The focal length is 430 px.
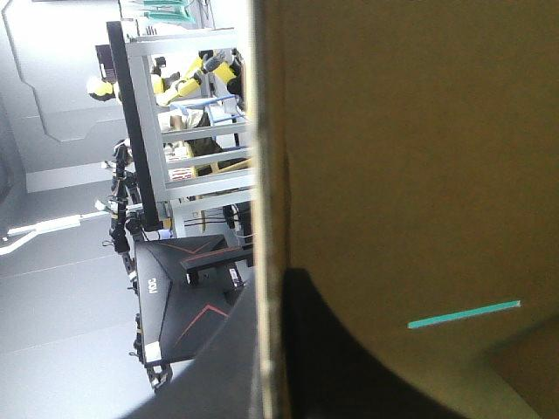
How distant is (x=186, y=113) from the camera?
3498 mm

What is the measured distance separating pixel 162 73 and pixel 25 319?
2.08 m

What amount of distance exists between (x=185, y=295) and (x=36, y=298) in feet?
8.09

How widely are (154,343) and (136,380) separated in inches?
65.45

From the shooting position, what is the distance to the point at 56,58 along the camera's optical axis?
181.40 inches

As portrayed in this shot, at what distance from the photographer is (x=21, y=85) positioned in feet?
15.03

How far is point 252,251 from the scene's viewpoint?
160.7cm

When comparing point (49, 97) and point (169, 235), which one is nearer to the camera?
point (169, 235)

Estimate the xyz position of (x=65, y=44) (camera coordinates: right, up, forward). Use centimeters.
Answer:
(-222.2, 151.1, 459.8)

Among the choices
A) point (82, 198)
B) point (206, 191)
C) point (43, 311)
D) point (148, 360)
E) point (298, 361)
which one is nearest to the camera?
point (298, 361)

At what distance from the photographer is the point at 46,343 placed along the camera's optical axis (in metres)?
3.00

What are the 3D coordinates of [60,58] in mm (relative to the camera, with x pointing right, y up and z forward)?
(-2278, 1370, 4618)

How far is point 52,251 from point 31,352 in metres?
1.14

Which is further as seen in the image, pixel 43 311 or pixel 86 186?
pixel 86 186

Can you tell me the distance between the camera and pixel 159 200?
6.028 ft

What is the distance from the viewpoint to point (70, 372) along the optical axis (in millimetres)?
2796

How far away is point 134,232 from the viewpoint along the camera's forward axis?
1938 mm
